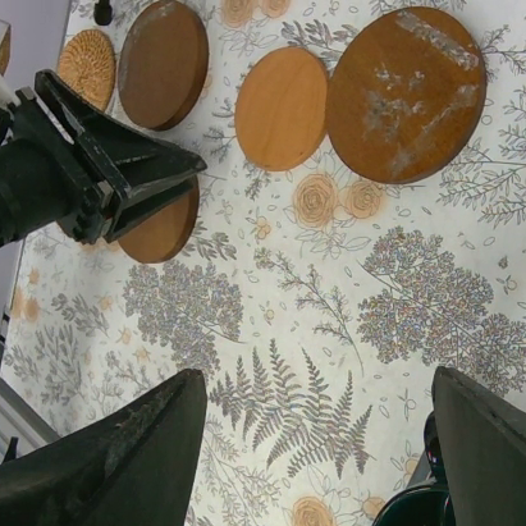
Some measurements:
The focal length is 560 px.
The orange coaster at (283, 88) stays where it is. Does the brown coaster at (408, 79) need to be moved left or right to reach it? left
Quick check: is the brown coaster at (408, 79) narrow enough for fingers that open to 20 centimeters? Yes
